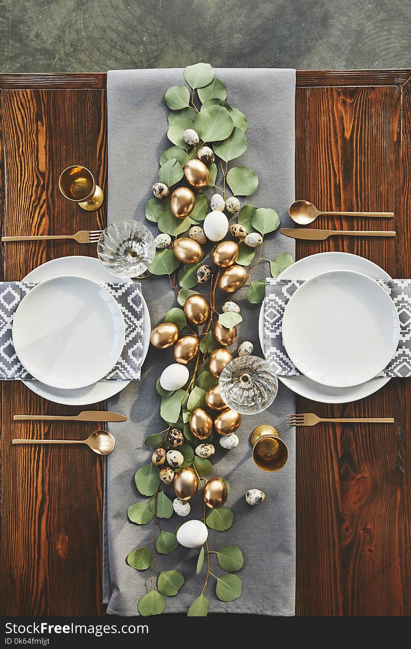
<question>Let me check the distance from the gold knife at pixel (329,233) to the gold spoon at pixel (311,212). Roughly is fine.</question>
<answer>5 cm</answer>
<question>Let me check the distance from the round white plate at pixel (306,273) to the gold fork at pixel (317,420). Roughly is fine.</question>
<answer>27 cm</answer>
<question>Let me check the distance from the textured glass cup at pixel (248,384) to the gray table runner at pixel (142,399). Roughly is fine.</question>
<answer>20 cm</answer>
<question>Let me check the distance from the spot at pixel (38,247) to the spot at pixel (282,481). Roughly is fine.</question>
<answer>62 cm</answer>
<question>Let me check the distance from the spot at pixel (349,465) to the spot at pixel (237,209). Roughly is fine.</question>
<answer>51 cm</answer>
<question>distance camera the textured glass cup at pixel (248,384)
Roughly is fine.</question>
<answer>96 cm</answer>
